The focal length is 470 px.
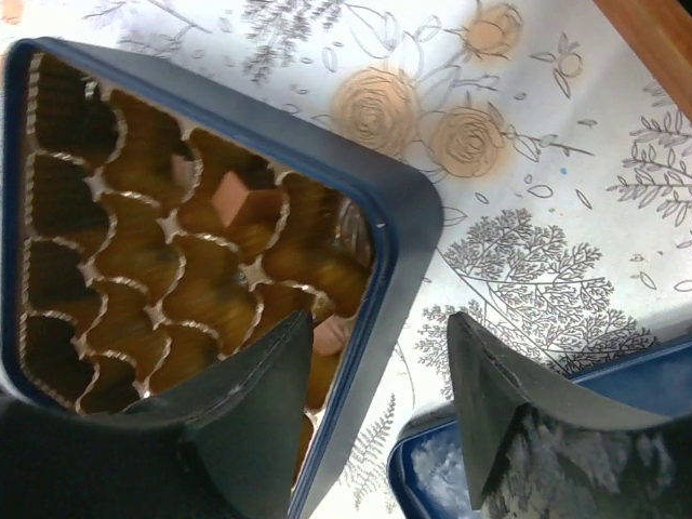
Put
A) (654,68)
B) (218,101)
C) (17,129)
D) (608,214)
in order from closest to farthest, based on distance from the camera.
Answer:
1. (654,68)
2. (608,214)
3. (218,101)
4. (17,129)

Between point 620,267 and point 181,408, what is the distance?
153 mm

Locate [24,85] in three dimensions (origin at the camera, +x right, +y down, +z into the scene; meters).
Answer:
(-0.129, -0.070, 0.198)

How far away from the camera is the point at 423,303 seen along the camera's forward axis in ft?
0.66

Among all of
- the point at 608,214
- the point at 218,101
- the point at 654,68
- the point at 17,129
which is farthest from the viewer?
the point at 17,129

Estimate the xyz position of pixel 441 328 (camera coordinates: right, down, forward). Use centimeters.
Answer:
(4.2, 3.0, 20.0)

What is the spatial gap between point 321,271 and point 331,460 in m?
0.08

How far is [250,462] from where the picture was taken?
0.08 meters

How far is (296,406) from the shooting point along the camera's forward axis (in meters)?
0.12

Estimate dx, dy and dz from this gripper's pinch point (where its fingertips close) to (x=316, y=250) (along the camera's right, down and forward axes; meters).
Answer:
(-0.022, -0.024, 0.039)

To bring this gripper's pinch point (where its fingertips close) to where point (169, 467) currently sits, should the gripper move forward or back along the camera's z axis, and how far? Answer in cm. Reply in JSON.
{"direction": "back", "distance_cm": 9.6}

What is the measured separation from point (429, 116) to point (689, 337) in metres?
0.12

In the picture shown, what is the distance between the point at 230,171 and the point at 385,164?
6.0 centimetres

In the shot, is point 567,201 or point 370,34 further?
point 370,34

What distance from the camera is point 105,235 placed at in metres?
0.23

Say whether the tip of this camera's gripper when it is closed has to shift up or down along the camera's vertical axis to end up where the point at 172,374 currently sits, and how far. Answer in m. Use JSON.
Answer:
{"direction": "down", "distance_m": 0.033}

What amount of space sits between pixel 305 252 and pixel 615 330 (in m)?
0.12

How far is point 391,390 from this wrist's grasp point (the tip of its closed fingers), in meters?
0.08

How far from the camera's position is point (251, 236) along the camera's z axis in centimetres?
18.7

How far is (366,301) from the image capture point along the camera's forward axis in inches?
5.61

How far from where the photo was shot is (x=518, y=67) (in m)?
0.16

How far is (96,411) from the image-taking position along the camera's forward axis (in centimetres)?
25.2

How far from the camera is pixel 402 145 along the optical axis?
0.19 metres

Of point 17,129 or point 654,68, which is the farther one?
point 17,129

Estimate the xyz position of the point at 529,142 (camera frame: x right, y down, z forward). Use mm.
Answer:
(67, -43, 166)
